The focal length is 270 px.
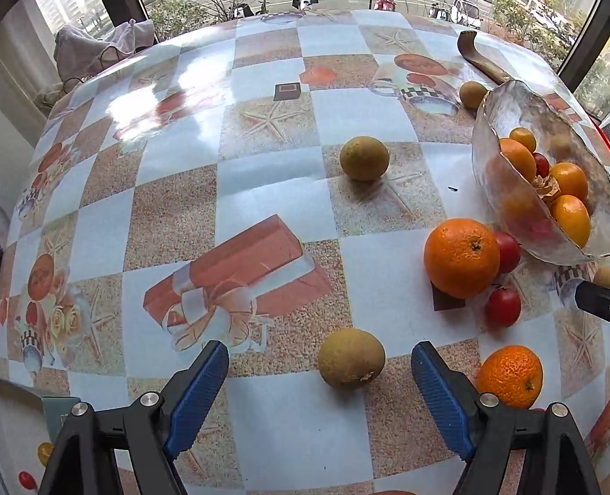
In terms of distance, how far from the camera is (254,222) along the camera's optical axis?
0.477 feet

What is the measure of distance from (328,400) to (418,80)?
24.5 centimetres

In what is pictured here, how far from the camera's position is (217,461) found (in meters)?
0.101

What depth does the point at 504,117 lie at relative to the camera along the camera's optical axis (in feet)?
0.470

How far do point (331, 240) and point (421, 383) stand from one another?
8.2 centimetres

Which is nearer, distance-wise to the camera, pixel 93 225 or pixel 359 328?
pixel 359 328

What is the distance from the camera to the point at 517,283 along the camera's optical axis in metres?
0.122

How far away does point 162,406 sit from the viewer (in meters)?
0.064

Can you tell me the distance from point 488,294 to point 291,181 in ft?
0.422

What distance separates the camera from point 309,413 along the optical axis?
0.109 metres

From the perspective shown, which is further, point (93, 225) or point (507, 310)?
point (93, 225)

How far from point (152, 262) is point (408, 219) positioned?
5.85 inches

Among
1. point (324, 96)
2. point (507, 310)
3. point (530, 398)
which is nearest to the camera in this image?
point (530, 398)

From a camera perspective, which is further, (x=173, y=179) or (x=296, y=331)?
(x=173, y=179)

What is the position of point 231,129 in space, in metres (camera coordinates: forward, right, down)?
(0.174, -0.052, -0.084)

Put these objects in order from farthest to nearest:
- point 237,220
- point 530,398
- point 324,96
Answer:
1. point 324,96
2. point 237,220
3. point 530,398

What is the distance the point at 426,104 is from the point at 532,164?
0.310 feet

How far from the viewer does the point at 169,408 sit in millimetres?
63

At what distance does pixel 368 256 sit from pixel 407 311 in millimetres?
34

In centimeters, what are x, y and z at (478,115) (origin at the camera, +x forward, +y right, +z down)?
(11.6, 9.5, -7.7)

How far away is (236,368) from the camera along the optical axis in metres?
0.119

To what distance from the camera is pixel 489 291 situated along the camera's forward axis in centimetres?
12.3

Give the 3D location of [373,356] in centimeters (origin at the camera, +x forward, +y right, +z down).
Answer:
(9.6, 2.6, 4.2)
